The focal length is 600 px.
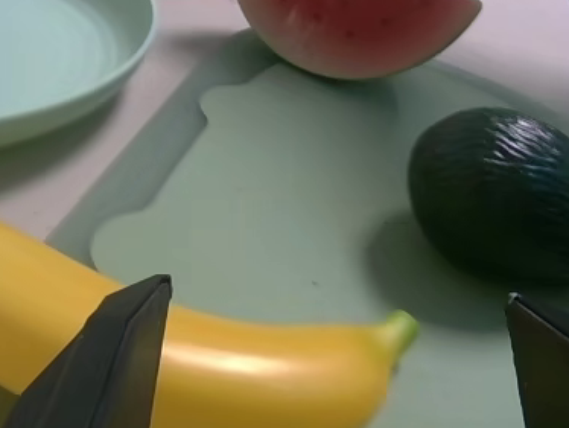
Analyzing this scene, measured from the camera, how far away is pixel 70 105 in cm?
21.6

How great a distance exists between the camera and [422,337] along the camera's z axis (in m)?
0.196

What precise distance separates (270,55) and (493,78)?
0.455ft

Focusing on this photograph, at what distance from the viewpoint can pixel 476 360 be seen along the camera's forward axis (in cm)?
19.3

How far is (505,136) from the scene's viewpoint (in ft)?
0.687

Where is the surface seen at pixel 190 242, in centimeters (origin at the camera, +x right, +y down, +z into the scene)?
(-3.2, 1.0, 20.6)

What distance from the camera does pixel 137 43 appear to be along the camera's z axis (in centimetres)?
26.8

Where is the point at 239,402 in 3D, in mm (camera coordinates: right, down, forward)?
(-11, 44, 137)

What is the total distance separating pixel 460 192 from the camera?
0.680 ft

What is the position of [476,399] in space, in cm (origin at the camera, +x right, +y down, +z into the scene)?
(6.0, 5.8, 18.1)

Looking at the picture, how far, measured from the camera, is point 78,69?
0.870 feet

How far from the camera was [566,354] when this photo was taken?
0.097m

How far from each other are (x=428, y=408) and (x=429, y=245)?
75 mm

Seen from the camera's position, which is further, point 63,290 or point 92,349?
point 63,290

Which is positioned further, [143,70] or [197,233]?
[143,70]

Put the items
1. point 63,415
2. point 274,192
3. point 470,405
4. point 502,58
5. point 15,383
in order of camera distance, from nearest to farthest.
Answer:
point 63,415, point 15,383, point 470,405, point 274,192, point 502,58

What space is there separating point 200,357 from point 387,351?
0.186ft

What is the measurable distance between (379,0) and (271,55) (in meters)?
0.065

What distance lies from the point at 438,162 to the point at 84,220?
0.124 metres

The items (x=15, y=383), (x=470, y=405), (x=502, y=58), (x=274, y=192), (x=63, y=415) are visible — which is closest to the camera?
(x=63, y=415)

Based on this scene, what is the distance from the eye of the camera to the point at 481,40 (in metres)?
0.403

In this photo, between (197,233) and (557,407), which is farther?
(197,233)

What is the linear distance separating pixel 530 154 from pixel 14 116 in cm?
17.3
